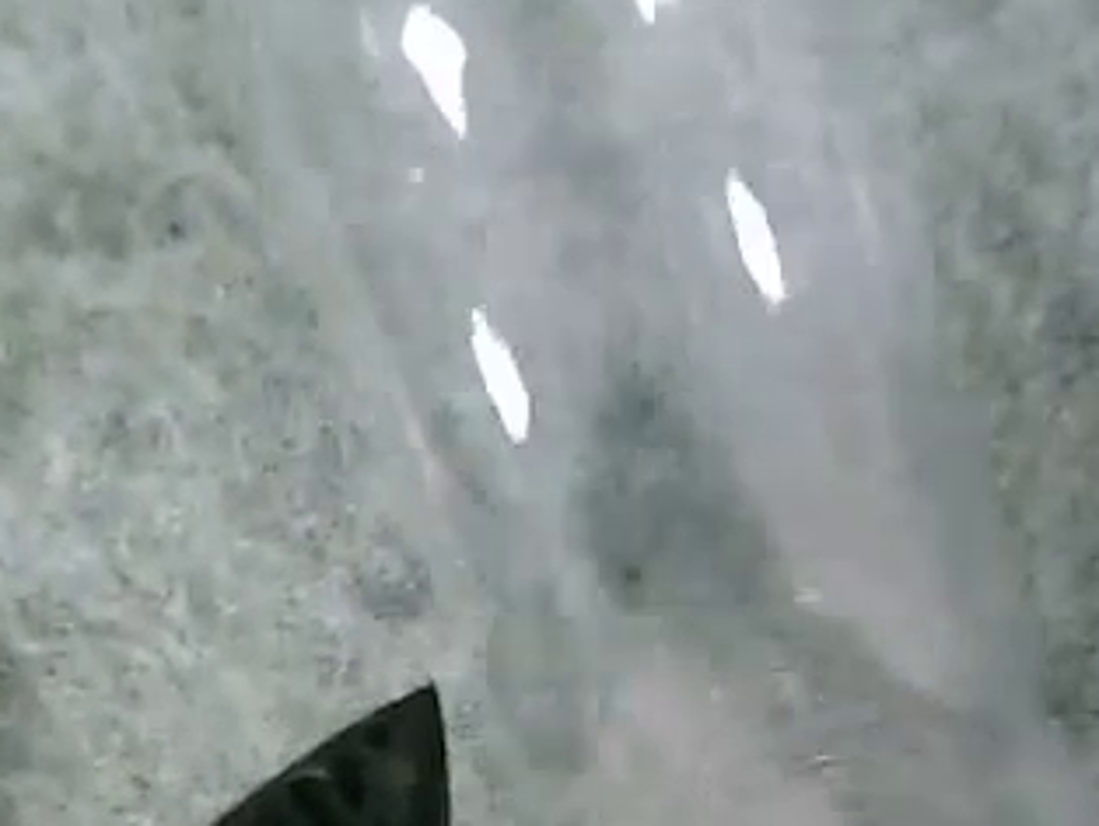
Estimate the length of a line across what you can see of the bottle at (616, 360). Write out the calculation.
Real size ≈ 5.2 cm
Edges: (375, 417), (934, 287)
Size in pixels = √((934 - 375)² + (417 - 287)²) = 574 px
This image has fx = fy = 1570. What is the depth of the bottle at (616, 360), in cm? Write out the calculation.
Distance = focal length × real size / size in pixels = 1570 × 5.2 / 574 = 14.2 cm
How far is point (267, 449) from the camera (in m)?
0.148
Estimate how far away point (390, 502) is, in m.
0.150
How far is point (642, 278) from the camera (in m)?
0.140
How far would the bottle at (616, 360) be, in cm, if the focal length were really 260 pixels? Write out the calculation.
Distance = focal length × real size / size in pixels = 260 × 5.2 / 574 = 2.4 cm
